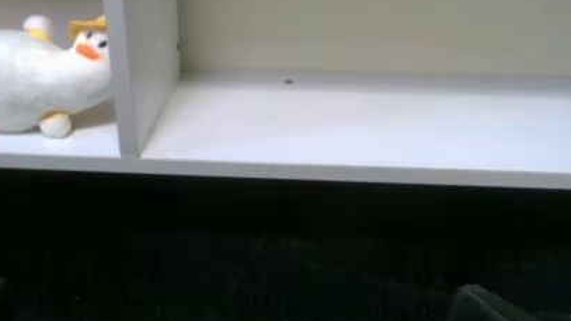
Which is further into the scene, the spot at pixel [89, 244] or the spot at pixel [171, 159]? The spot at pixel [89, 244].
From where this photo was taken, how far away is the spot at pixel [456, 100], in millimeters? 418 millimetres.
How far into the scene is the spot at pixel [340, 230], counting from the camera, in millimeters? 401 millimetres.
